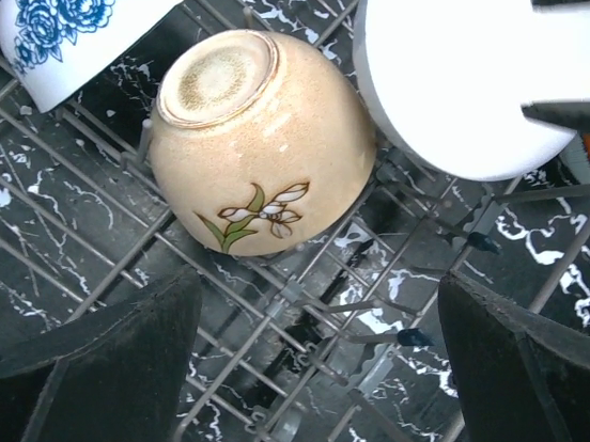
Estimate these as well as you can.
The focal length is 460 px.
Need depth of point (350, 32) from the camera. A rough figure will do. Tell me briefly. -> Around 35 cm.
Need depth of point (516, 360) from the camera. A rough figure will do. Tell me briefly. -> Around 9 cm.
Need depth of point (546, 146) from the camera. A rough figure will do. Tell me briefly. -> Around 19 cm.
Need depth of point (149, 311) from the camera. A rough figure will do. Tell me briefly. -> Around 11 cm.
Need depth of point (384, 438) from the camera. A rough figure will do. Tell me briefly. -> Around 34 cm.
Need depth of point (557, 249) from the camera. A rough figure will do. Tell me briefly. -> Around 38 cm.
